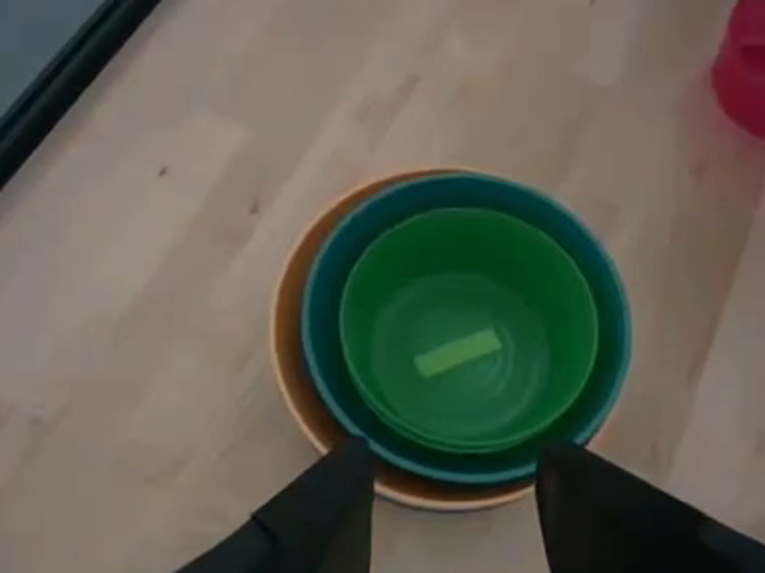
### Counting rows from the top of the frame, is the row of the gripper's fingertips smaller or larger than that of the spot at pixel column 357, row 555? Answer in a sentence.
The row number is smaller for the gripper's fingertips.

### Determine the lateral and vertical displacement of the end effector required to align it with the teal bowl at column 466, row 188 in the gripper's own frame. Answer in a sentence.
Go 0.021m to the right and 0.024m up.

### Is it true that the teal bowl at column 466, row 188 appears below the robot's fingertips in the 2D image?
No.

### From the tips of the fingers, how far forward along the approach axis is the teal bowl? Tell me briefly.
Roughly 0.232m ahead of the tips.

